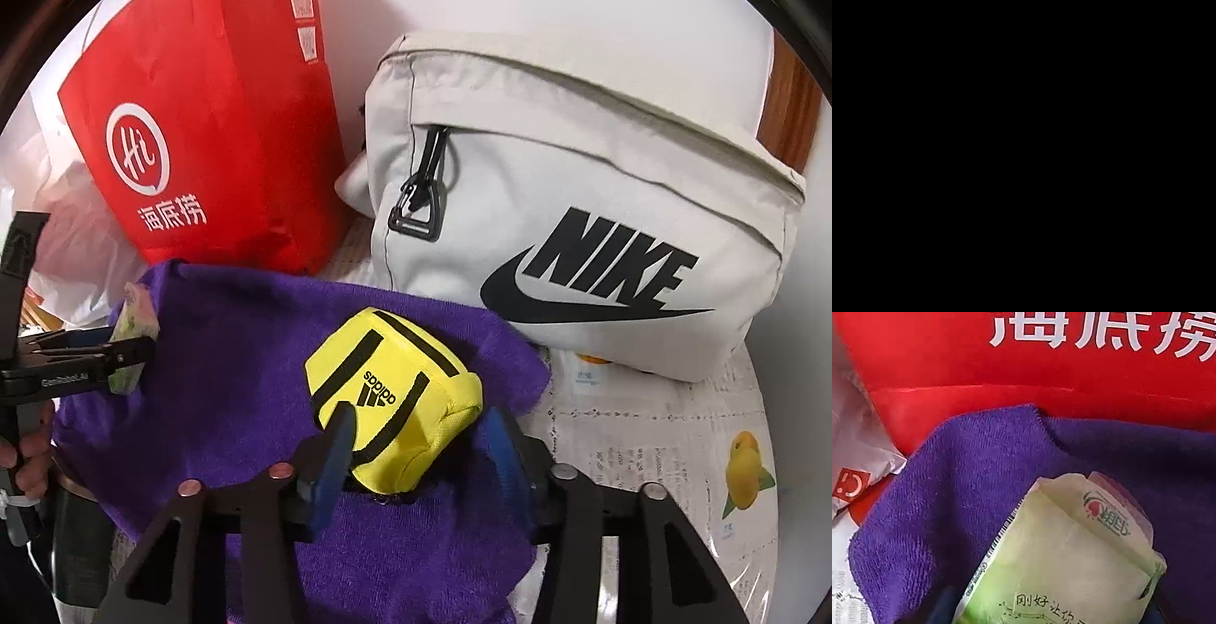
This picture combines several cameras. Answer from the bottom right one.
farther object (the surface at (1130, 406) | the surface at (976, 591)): The surface at (1130, 406).
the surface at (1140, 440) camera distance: 15.4 centimeters.
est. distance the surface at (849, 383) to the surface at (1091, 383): 13.3 centimeters.
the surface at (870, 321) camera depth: 11.3 centimeters.
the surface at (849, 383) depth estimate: 16.6 centimeters.
